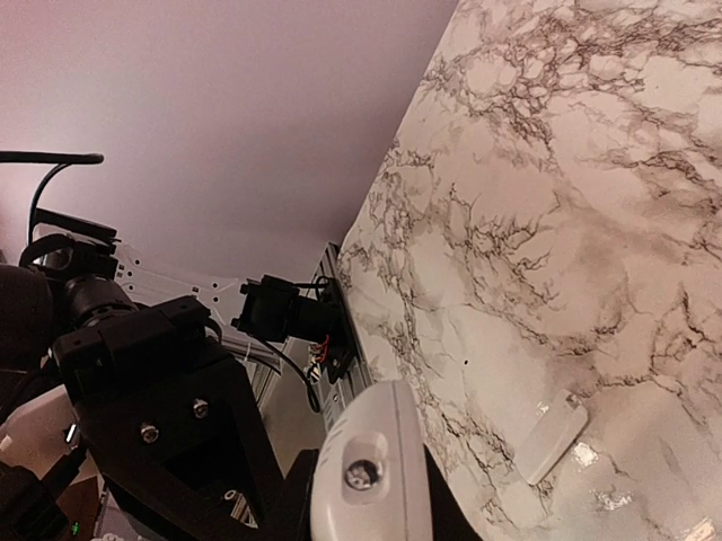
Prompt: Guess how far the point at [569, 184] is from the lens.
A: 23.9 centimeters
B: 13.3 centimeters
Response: A

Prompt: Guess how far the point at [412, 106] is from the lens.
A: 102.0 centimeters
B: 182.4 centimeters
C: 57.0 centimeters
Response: C

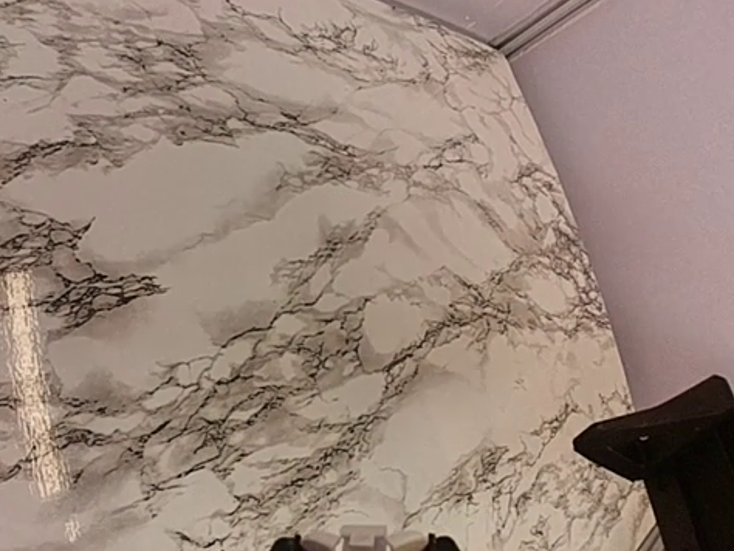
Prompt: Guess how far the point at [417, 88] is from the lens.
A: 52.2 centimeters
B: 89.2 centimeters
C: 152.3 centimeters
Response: A

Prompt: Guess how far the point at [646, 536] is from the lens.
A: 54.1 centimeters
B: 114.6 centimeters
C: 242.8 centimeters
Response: A

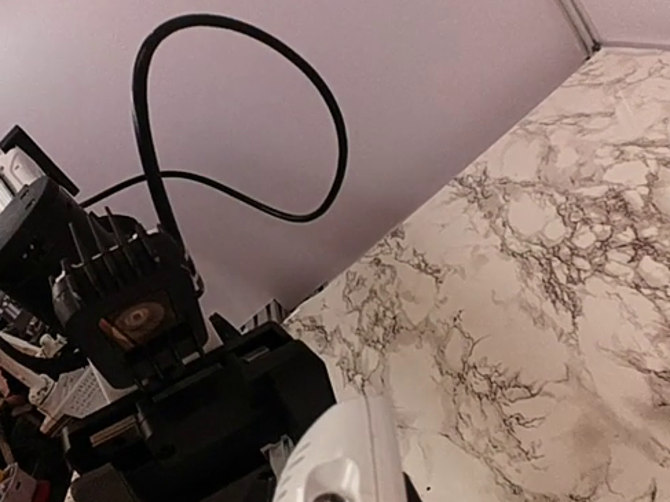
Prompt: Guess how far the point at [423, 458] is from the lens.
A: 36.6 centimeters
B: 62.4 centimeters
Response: A

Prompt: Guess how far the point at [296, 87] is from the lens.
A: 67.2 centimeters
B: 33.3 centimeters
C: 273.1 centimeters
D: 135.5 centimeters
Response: A

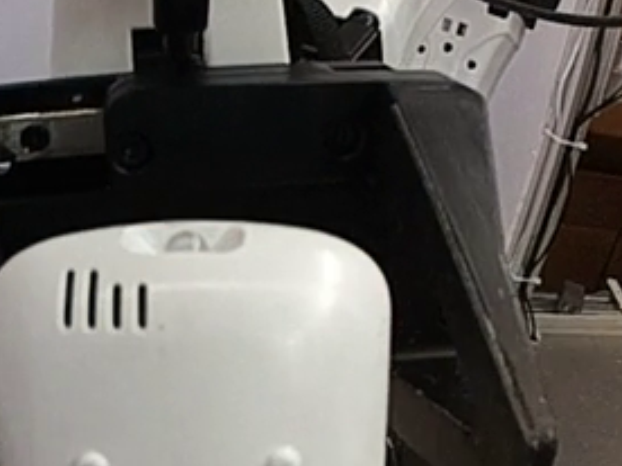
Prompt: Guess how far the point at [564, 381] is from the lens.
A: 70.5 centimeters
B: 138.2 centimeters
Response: A

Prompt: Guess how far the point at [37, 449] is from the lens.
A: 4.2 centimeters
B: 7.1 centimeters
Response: B

